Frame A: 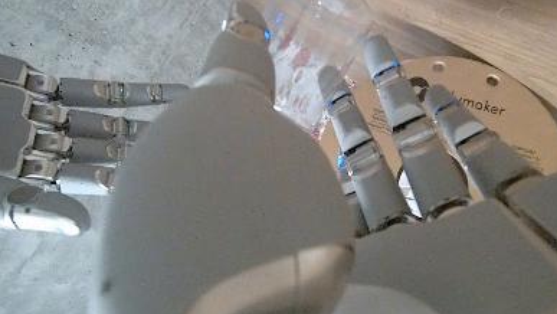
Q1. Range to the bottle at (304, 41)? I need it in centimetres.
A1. 14.1 centimeters

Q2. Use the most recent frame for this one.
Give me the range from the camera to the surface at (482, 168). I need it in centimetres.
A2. 9.9 centimeters

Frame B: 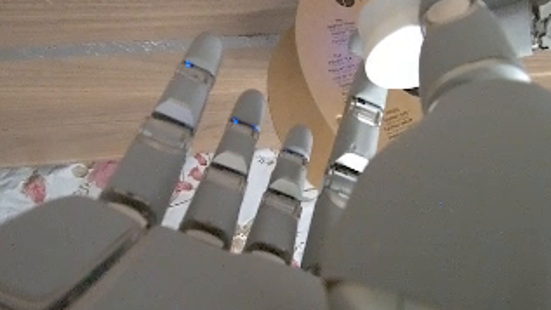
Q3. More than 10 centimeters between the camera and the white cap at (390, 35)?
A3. Yes

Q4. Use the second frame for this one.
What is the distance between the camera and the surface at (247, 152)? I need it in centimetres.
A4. 15.5 centimeters

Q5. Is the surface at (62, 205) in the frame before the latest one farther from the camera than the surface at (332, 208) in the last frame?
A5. Yes

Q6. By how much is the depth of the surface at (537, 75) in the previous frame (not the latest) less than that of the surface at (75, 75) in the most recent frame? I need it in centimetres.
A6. 23.4 centimeters

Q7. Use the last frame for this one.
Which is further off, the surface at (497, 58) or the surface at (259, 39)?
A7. The surface at (259, 39)

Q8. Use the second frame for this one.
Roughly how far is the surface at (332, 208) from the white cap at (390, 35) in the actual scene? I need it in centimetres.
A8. 5.8 centimeters

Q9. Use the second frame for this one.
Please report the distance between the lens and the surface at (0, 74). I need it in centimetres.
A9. 41.6 centimeters

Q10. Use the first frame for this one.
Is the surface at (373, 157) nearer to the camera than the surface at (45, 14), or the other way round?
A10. The surface at (373, 157)

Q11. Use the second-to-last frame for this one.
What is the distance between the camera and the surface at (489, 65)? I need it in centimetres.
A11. 22.7 centimeters

